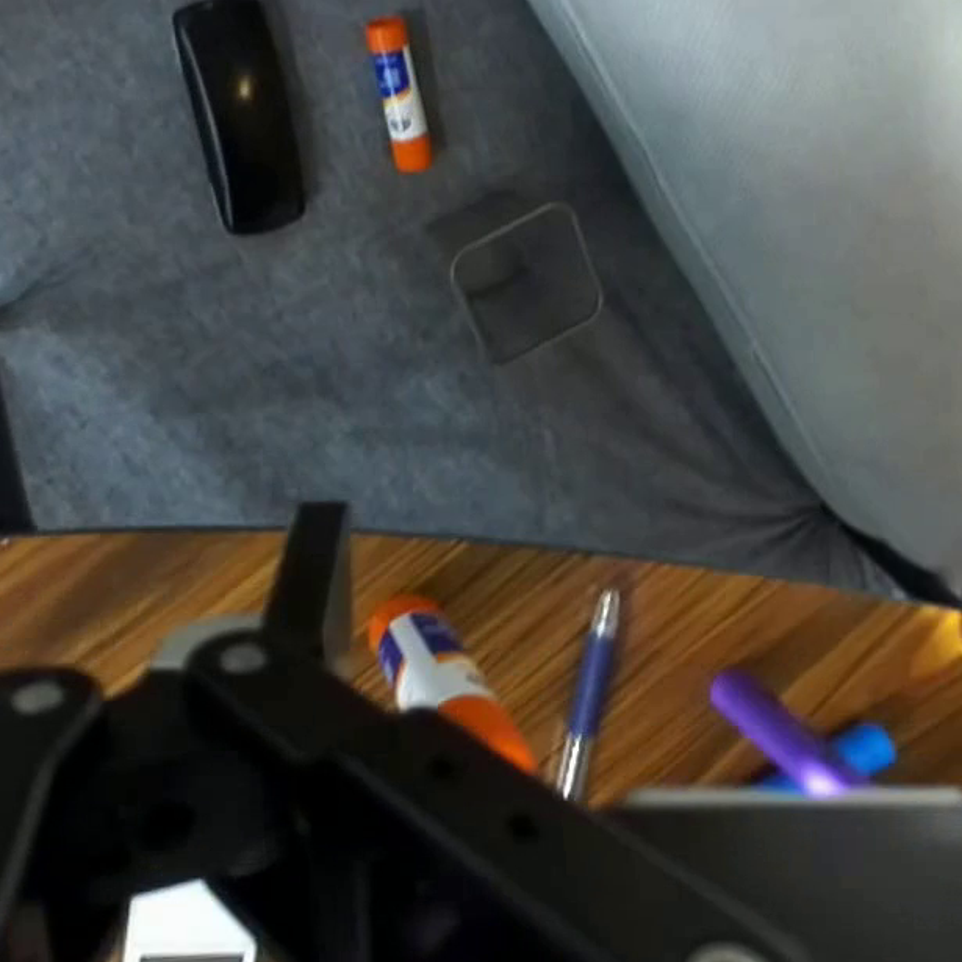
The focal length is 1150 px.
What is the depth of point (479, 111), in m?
0.820
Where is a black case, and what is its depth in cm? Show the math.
Location: (238, 116)
Opposite edges: (198, 125), (290, 102)
Apparent size = sqrt((290 - 198)**2 + (125 - 102)**2) = 95 px
Physical size ~ 6.4 cm
Distance from the camera = focal length * physical size / apparent size = 1150 * 6.4 / 95 = 77.5 cm
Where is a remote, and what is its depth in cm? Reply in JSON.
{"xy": [186, 929], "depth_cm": 37.9}
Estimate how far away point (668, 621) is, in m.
0.421
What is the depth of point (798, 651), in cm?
43.7
